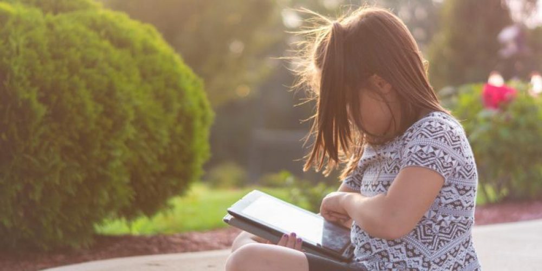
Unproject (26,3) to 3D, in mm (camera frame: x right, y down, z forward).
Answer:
(-1492, -806, 3953)

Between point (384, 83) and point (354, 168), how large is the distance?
1.54 ft

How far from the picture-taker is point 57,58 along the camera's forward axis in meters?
3.51

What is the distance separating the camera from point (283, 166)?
20281 millimetres

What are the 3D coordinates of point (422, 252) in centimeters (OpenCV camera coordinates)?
(46, 36, 198)

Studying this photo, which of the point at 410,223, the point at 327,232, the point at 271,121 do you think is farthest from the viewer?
the point at 271,121

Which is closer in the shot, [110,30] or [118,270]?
[118,270]

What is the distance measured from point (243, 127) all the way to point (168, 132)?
1719 cm

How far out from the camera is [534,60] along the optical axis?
15.0 meters

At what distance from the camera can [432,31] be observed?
2734 cm

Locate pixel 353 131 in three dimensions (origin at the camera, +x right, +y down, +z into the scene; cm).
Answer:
(27, -1, 213)

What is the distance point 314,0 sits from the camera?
27062mm

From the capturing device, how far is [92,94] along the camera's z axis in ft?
11.7

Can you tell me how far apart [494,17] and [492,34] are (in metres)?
0.38

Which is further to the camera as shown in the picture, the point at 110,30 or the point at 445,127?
the point at 110,30

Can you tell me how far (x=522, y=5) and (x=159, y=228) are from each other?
38.8 feet

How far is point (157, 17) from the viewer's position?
1311 cm

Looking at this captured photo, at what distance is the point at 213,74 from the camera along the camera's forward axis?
13797 mm

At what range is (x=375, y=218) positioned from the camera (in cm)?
189

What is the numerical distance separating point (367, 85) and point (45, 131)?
78.6 inches

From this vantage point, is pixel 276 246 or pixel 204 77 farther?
pixel 204 77

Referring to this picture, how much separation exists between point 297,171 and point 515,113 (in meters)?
11.6

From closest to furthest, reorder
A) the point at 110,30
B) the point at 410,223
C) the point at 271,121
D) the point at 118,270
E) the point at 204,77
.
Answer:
the point at 410,223
the point at 118,270
the point at 110,30
the point at 204,77
the point at 271,121
